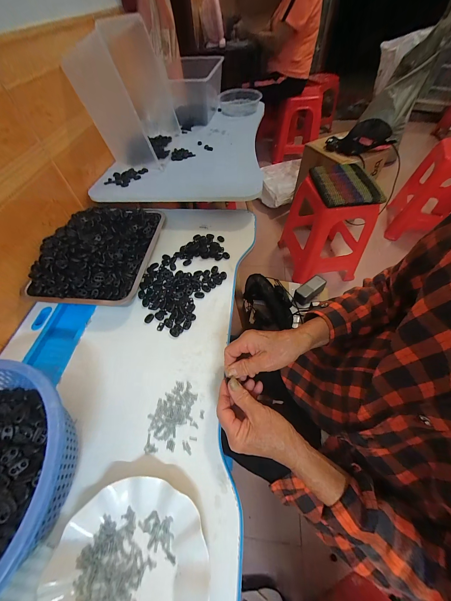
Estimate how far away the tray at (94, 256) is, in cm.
50.2
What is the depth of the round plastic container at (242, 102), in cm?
93.0
